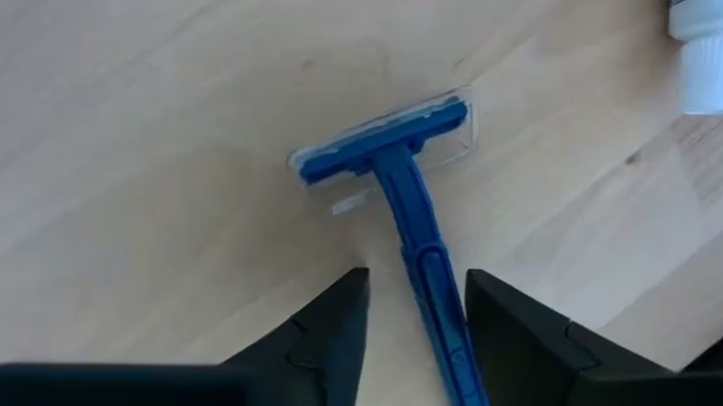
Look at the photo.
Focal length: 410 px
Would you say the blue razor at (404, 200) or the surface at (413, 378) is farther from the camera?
The surface at (413, 378).
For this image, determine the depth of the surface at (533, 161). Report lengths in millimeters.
110 mm.
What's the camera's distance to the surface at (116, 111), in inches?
3.5 in.
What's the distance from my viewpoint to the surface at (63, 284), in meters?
0.096 m.
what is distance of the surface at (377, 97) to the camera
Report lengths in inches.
3.9 in.
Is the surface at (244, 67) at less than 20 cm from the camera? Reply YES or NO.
YES.
